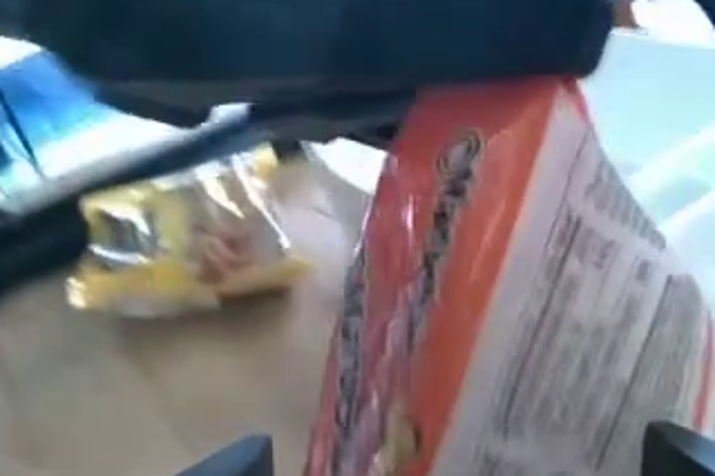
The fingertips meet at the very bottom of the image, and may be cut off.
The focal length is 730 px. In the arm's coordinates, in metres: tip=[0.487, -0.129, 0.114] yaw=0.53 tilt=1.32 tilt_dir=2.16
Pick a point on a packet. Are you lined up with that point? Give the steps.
Packet: pixel (515, 374)
Going straight down, the gripper lands at: (463, 451)
Offset right in the image ~ 0.010 m
Offset up in the image ~ 0.003 m
Image right, in the arm's axes = (cos(yaw), sin(yaw)) = (cos(0.53), sin(0.53)) = (0.863, 0.506)
Image up, in the arm's axes = (-sin(yaw), cos(yaw)) = (-0.506, 0.863)
Move = offset right * image right + offset up * image up = 0.010 * (0.863, 0.506) + 0.003 * (-0.506, 0.863) = (0.007, 0.008) m
Goal = tip + move = (0.487, -0.129) + (0.007, 0.008) = (0.494, -0.121) m
Length of the move = sqrt(0.007**2 + 0.008**2) = 0.011 m
Lined up (within 0.02 m)? 0.011 < 0.02, so yes
